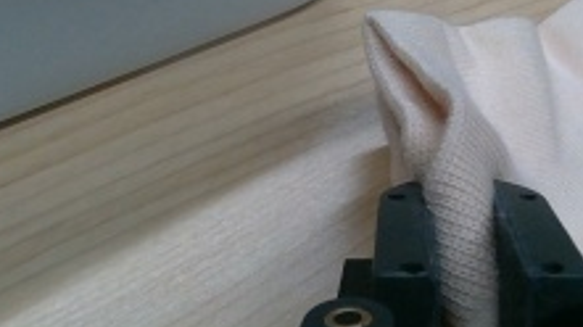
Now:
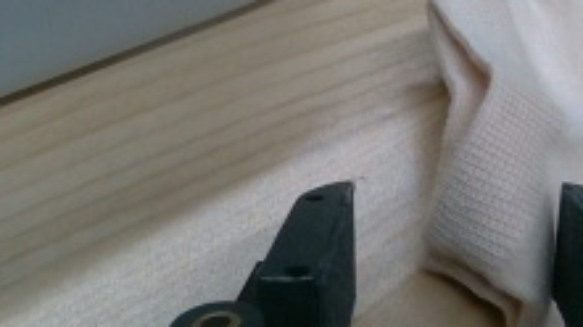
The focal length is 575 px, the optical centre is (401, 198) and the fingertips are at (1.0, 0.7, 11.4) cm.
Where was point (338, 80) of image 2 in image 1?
[359, 79]
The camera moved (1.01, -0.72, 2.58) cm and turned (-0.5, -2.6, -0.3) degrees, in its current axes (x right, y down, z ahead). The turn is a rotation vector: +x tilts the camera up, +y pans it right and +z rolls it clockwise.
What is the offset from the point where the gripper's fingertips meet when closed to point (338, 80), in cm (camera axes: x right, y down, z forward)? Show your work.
In image 1: (359, 79)
Lens distortion: small
Corrected for the turn = (359, 79) rotated by (0.5, 2.6, 0.3) degrees = (386, 74)
Parallax in x = 386 - 338 = 48 px
Pixels from centre = 386 - 401 = -15 px
Depth = (focal length * move right - pixels from centre * move ahead) / parallax = (575 * 1.01 - (-15) * 2.58) / 48 = (580.75 - (-38.7)) / 48 = 619.45 / 48 = 12.9 cm
Right of the camera = (x - centre x) * depth / focal length = (338 - 401) * 12.9 / 575 = -1.4 cm
Down from the camera = (y - centre y) * depth / focal length = (80 - 198) * 12.9 / 575 = -2.6 cm
From the fingertips = (right, down, depth) - fingertips = (-1.4, -2.6, 12.9) - (1.0, 0.7, 11.4) = (-2.4, -3.3, 1.5) cm
If I closed now, would that point be between the fingertips? no
